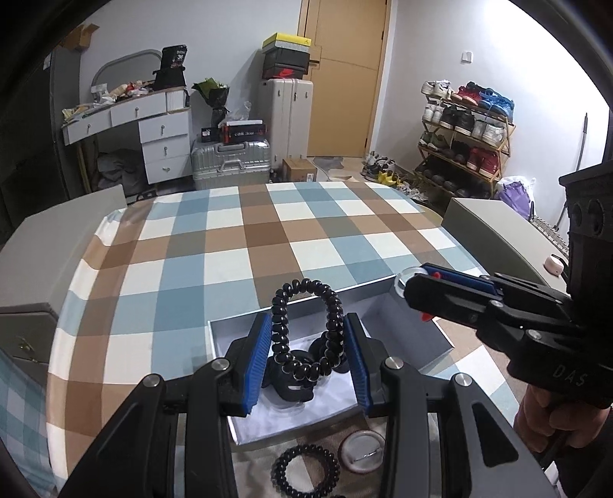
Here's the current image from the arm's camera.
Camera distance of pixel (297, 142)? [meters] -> 1.504 m
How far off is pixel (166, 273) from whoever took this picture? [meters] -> 0.282 m
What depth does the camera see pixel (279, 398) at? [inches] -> 7.2 in
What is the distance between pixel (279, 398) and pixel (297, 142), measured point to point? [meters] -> 1.632 m
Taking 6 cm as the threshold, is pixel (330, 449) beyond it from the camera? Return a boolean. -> true
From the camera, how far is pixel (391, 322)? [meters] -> 0.236 m
